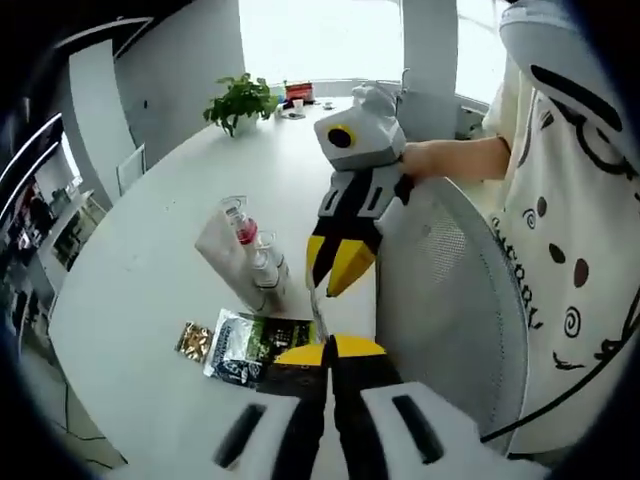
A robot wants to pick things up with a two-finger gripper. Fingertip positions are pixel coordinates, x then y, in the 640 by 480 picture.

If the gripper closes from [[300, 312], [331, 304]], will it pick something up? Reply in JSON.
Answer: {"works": true}

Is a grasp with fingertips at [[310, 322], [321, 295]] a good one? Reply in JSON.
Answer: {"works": false, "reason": "finger_hits_object"}

